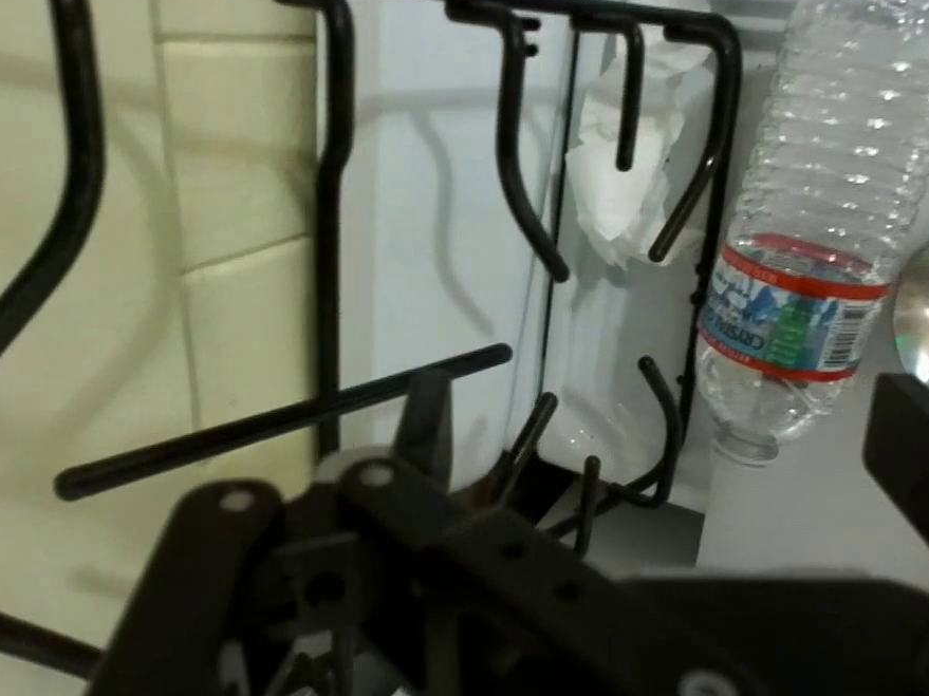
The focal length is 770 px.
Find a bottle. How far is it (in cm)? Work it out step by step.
Position in the image: (878, 48)
Edges: (737, 199), (900, 249)
Size in the image = √((900 − 737)² + (249 − 199)²) = 170 px
Real size ≈ 6.1 cm
Depth = focal length × real size ÷ size in the image = 770 × 6.1 ÷ 170 = 27.6 cm
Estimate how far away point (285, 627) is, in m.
0.113
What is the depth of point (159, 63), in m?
0.254
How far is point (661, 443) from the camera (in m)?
0.413
